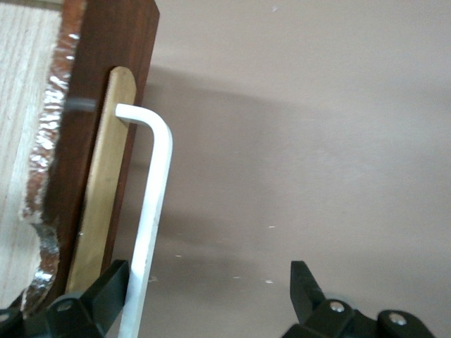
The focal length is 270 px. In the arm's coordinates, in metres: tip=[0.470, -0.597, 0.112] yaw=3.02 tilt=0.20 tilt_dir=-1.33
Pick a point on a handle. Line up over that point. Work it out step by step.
Handle: at (151, 212)
Where the gripper would land: (226, 242)
Error right in the picture ≈ -0.026 m
Error up in the picture ≈ 0.040 m
Picture right, in the arm's axes = (cos(yaw), sin(yaw)) = (cos(3.02), sin(3.02)) = (-0.993, 0.121)
Picture up, in the arm's axes = (-sin(yaw), cos(yaw)) = (-0.121, -0.993)
Move = error right · picture right + error up · picture up = -0.026 · (-0.993, 0.121) + 0.040 · (-0.121, -0.993) = (0.021, -0.043) m
Target = tip + move = (0.470, -0.597) + (0.021, -0.043) = (0.491, -0.640) m
Distance to move = √(0.021² + (-0.043)²) = 0.048 m
Lined up before moving (within 0.02 m)? 0.048 ≥ 0.02, so no
